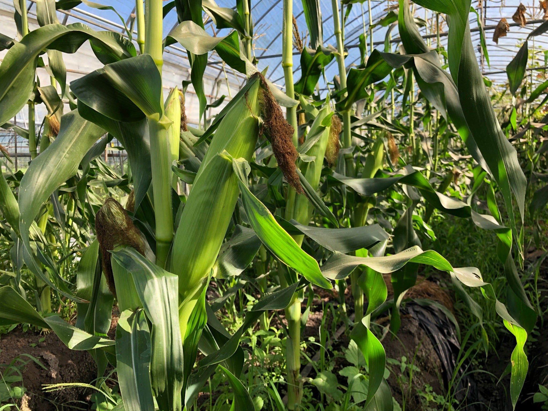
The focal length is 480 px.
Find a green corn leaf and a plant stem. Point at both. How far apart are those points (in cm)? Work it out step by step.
Green corn leaf: at (53, 174), depth ≈ 53.2 cm
Plant stem: at (162, 189), depth ≈ 54.9 cm
Gap in the image plane ≈ 11.8 cm
Depth gap = 54.9 − 53.2 = 1.7 cm
Distance = √(gap in the image plane² + depth gap²) = √(11.8² + 1.7²) = 11.9 cm
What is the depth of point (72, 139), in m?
0.570
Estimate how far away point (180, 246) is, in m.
0.523
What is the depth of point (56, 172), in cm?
53.5
